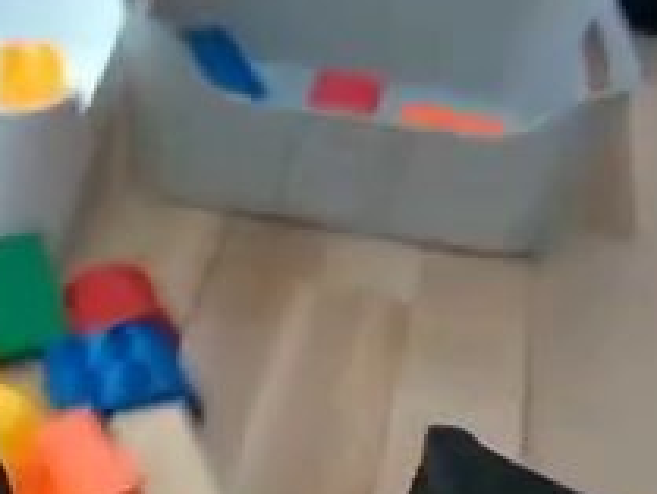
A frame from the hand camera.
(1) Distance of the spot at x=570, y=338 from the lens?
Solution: Approximately 0.412 m.
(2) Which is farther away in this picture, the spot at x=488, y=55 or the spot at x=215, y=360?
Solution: The spot at x=488, y=55.
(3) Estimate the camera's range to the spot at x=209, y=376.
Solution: Approximately 0.354 m.
